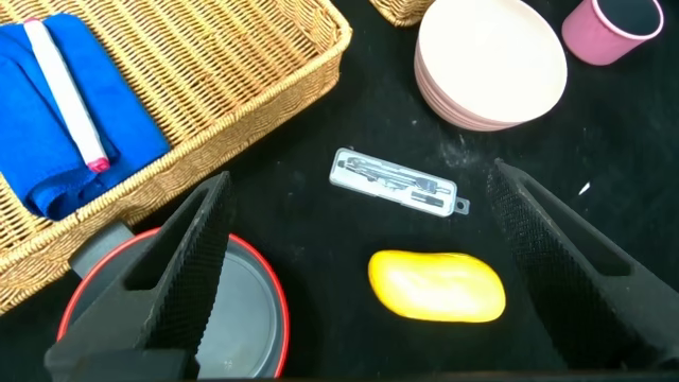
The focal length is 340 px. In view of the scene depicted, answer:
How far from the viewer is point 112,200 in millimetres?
243

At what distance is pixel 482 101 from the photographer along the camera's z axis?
0.317m

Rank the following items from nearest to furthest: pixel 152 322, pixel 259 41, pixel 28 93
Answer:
pixel 152 322
pixel 28 93
pixel 259 41

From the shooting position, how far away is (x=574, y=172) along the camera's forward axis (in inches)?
14.99

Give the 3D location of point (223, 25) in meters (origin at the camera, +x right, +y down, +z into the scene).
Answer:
(-0.116, -0.174, 0.362)

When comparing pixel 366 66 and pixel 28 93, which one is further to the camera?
pixel 366 66

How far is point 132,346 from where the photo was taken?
0.063m

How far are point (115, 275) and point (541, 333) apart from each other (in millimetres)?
369

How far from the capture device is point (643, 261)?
1.181 feet

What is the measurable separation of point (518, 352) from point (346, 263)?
0.179 metres

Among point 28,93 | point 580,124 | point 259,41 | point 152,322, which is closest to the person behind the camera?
point 152,322

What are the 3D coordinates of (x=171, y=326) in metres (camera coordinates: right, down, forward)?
(-0.036, 0.030, 0.075)

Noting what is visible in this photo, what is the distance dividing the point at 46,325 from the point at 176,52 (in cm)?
26.8

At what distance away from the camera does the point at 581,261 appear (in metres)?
0.078

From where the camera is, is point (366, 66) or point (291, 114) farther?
point (366, 66)

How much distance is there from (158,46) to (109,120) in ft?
0.344

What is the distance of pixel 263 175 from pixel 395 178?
5.04 inches

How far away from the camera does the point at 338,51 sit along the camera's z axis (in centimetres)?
30.4

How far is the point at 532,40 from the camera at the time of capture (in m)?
0.337

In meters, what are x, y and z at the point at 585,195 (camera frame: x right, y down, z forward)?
(0.278, 0.006, 0.374)

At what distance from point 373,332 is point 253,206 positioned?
15.8cm

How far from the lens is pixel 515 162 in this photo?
1.225 feet
